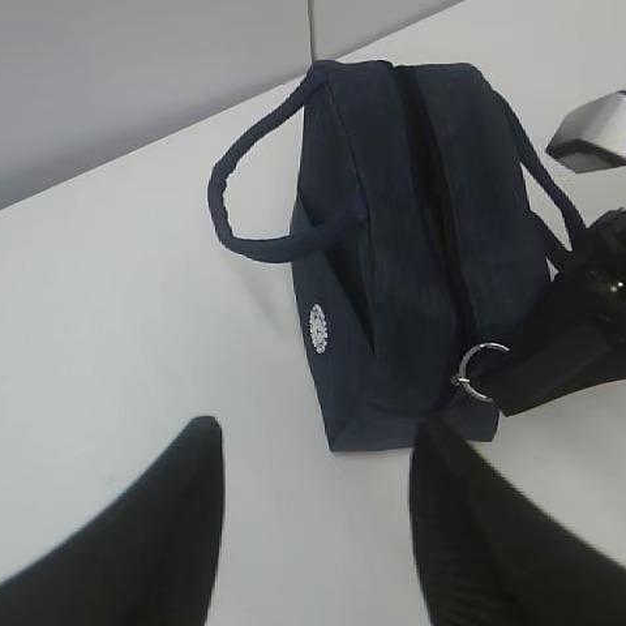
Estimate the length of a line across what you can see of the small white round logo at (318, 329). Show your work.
True size ≈ 3.5 cm
Edge pixels: (318, 304), (318, 352)
Size in pixels = 352 - 304 = 48 px
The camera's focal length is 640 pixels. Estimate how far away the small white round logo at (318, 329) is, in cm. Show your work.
Distance from the camera = focal length · true size / size in pixels = 640 · 3.5 / 48 = 46.7 cm
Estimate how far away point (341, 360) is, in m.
0.396
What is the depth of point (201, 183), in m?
0.602
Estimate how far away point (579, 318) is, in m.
0.297
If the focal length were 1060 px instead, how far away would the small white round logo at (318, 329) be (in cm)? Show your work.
Distance from the camera = focal length · true size / size in pixels = 1060 · 3.5 / 48 = 77.3 cm
